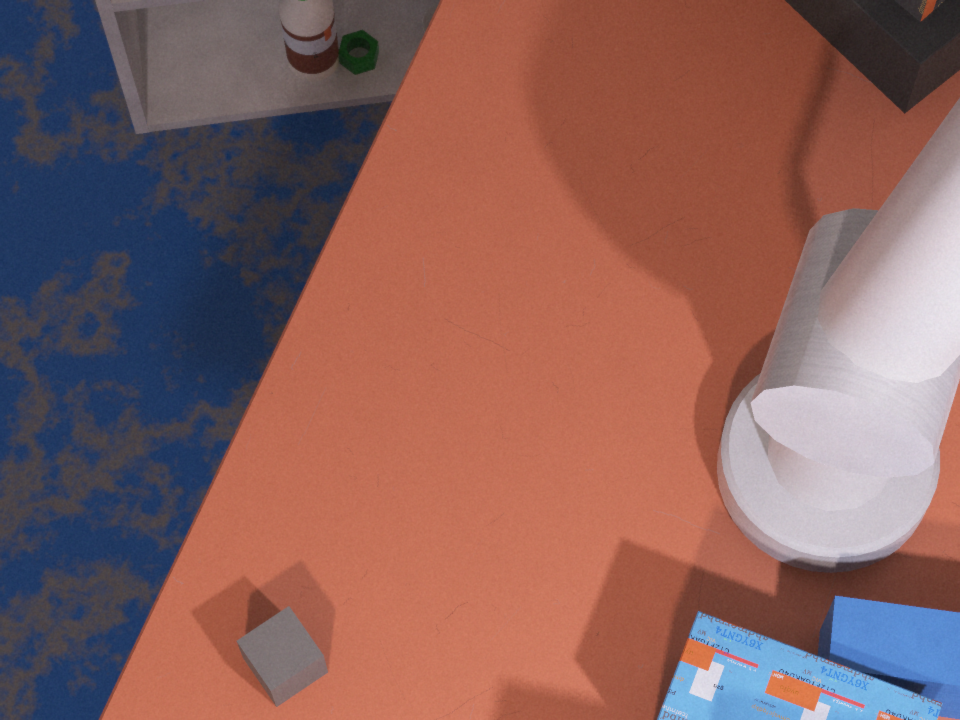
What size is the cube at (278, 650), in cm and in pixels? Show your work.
True size ~ 4.2 cm
Edge pixels: (261, 624), (303, 687)
Size in the image = sqrt((303 - 261)**2 + (687 - 624)**2) = 76 px
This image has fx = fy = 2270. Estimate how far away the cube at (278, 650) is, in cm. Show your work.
Distance = focal length * true size / size in the image = 2270 * 4.2 / 76 = 125.4 cm
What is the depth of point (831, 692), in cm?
116.3
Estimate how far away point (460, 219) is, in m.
1.36
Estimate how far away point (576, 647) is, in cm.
125.3
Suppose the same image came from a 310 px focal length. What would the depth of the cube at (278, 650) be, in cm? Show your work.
Distance = focal length * true size / size in the image = 310 * 4.2 / 76 = 17.1 cm
